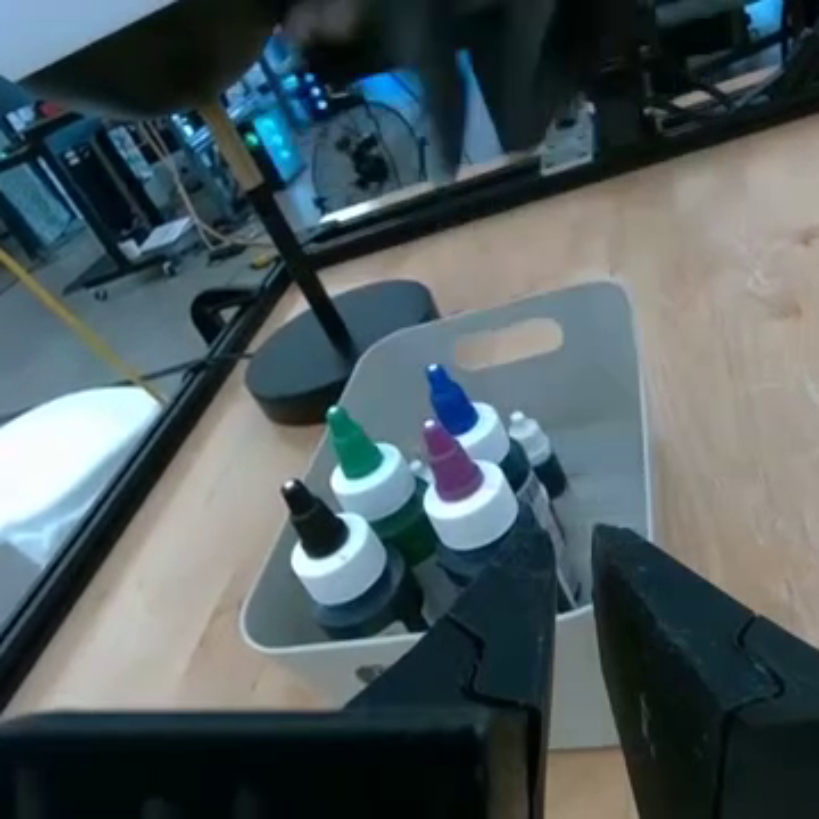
Input: Could you estimate how far the tray at 610,376 is from the fingertips of the gripper?
A: 40.3 cm
B: 27.3 cm
Output: B
